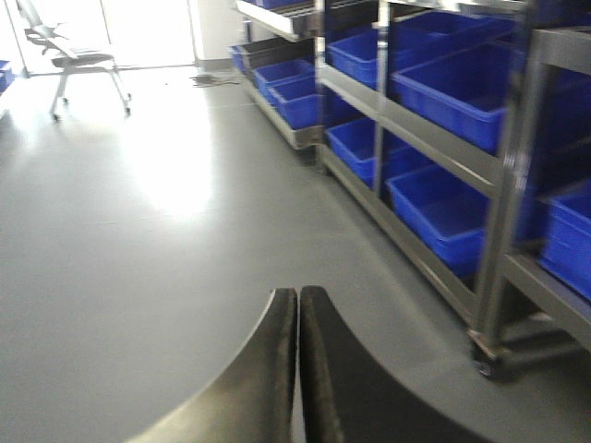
> Could you work out the distance between the office chair located at (78, 60) and the spot at (295, 125)?
A) 0.93 metres B) 1.92 metres
B
> Please tell me the depth of the office chair located at (78, 60) as seen from the camera.
A) 3.34 metres B) 4.74 metres
A
> How far is the spot at (375, 300) located from the spot at (532, 399)?
A) 0.81 metres B) 1.24 metres C) 0.53 metres
C
> How far back from the lens is the spot at (550, 331)?
A) 0.86 metres B) 0.33 metres C) 0.53 metres D) 1.39 metres
D
> what depth is the spot at (495, 294) at
A) 1.94 metres B) 1.16 metres
B
